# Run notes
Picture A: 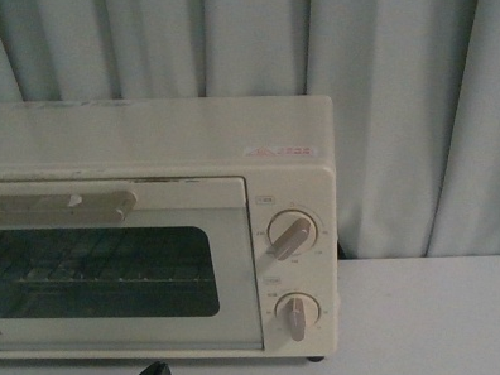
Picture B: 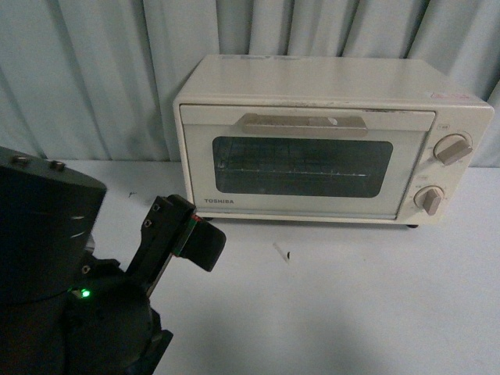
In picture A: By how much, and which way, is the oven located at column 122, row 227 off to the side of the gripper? left: 152 mm
